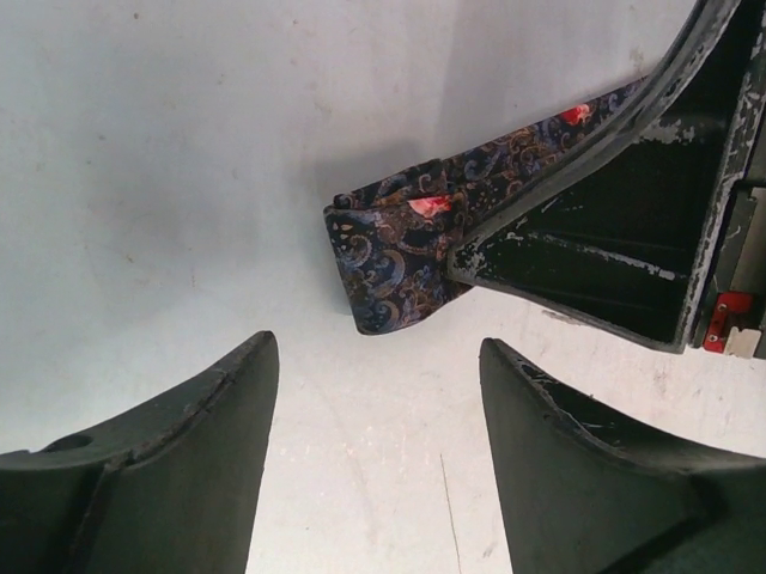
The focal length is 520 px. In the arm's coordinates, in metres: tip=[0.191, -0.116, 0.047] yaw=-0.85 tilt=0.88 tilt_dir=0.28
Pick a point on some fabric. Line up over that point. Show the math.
Fabric: at (399, 221)
Spot straight below the gripper: (319, 324)
Offset right in the image: about 0.019 m
Offset up in the image: about 0.037 m
Image right, in the arm's axes = (cos(yaw), sin(yaw)) = (cos(-0.85), sin(-0.85)) = (0.660, -0.751)
Image up, in the arm's axes = (-sin(yaw), cos(yaw)) = (0.751, 0.660)
Move = offset right * image right + offset up * image up = 0.019 * (0.660, -0.751) + 0.037 * (0.751, 0.660) = (0.040, 0.010) m
Goal = tip + move = (0.191, -0.116) + (0.040, 0.010) = (0.231, -0.106) m
Distance to move = sqrt(0.040^2 + 0.010^2) = 0.041 m
Lined up to begin with (within 0.02 m)? 0.041 >= 0.02, so no
